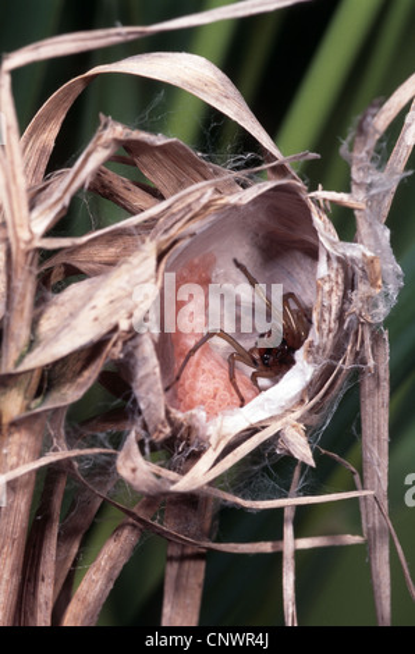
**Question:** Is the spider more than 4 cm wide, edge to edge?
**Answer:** no

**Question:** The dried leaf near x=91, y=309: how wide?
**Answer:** around 0.7 cm

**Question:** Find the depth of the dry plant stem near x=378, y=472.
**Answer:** around 15.8 cm

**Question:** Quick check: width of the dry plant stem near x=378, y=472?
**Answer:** around 0.3 cm

